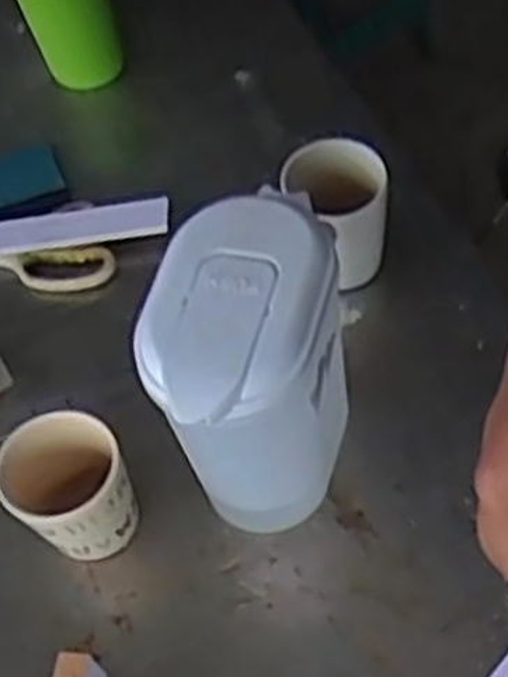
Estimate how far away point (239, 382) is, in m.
0.558
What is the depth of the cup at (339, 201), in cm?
74.1
